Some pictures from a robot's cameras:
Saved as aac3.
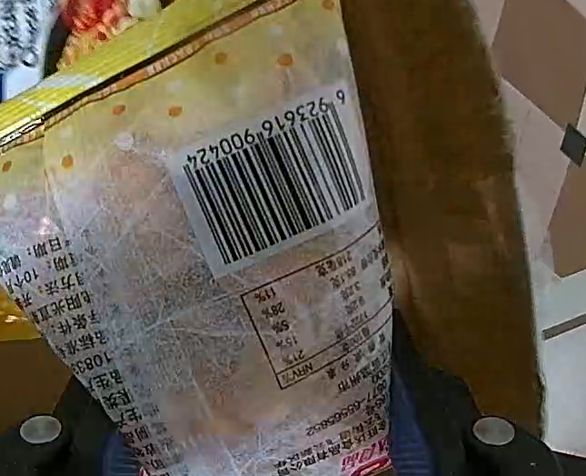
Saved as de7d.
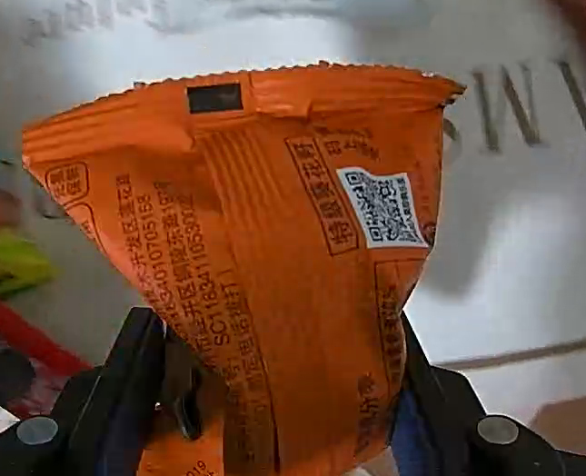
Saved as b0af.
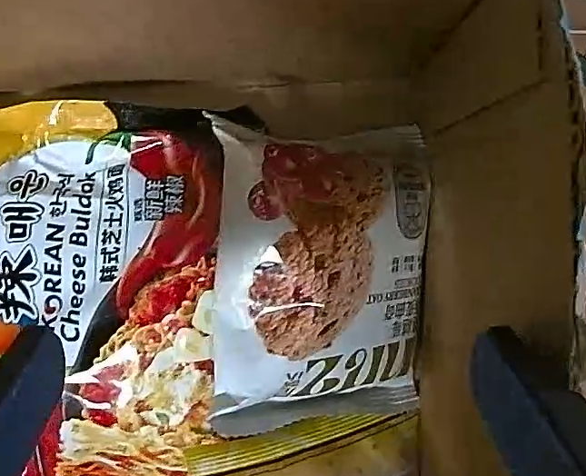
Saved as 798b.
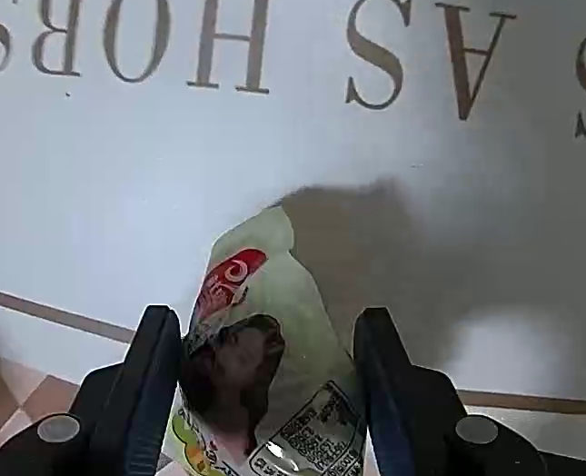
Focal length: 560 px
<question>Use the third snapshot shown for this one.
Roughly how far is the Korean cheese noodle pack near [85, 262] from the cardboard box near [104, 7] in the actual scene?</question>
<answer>7.6 centimeters</answer>
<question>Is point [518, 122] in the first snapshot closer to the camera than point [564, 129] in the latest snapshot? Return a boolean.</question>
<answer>false</answer>
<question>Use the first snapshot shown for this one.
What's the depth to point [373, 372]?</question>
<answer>10.2 centimeters</answer>
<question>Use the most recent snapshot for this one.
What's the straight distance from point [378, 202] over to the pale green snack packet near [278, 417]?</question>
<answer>6.5 centimeters</answer>
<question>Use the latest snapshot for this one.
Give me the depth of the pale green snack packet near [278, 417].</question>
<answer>10.5 centimeters</answer>
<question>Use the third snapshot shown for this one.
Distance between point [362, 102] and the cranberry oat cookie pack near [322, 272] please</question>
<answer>7.2 centimeters</answer>
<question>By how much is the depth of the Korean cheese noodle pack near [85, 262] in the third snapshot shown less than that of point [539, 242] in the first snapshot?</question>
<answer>6.0 centimeters</answer>
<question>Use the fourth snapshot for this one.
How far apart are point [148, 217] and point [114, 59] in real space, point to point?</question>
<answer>4.7 centimeters</answer>
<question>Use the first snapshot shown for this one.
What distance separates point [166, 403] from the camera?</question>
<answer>9.5 centimeters</answer>
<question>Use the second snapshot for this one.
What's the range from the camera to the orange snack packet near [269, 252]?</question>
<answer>9.1 centimeters</answer>
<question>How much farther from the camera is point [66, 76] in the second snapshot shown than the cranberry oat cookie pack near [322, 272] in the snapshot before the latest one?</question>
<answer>6.0 centimeters</answer>
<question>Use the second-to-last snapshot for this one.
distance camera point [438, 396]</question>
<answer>17.5 centimeters</answer>
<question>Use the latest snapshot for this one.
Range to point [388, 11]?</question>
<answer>13.3 centimeters</answer>
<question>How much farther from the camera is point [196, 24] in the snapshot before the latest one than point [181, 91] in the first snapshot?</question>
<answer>5.7 centimeters</answer>
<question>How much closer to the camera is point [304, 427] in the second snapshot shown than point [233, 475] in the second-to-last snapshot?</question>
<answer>6.6 centimeters</answer>
